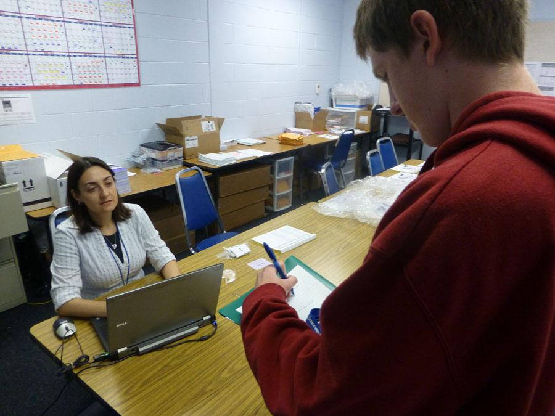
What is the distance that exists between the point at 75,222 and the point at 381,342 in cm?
157

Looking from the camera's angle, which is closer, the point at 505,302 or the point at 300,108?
the point at 505,302

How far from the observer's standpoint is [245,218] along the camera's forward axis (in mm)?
3910

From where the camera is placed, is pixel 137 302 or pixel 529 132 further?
pixel 137 302

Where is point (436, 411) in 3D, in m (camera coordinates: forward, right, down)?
(0.42, 0.18, 0.23)

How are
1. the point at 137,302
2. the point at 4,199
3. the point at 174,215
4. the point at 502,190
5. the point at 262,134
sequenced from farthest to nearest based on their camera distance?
1. the point at 262,134
2. the point at 174,215
3. the point at 4,199
4. the point at 137,302
5. the point at 502,190

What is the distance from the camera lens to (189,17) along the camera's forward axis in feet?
11.9

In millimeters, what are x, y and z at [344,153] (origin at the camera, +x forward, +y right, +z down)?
(4551, 804, -660)

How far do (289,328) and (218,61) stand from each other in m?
3.86

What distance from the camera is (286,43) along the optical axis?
4766mm

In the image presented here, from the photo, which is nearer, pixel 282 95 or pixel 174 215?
pixel 174 215

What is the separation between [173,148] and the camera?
3.40 metres

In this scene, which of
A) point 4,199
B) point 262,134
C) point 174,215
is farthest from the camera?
point 262,134

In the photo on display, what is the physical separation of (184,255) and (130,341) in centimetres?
228

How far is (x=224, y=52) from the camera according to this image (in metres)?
4.05

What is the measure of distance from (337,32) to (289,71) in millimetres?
1319

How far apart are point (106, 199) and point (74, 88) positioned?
1.76 meters

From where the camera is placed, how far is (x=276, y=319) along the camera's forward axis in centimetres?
65

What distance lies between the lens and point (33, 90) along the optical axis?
273 cm

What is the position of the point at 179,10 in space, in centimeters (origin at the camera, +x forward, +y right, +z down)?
(352, -91, -184)

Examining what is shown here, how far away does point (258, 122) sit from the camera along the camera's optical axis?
186 inches

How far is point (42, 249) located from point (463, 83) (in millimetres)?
3019

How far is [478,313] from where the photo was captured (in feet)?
1.24
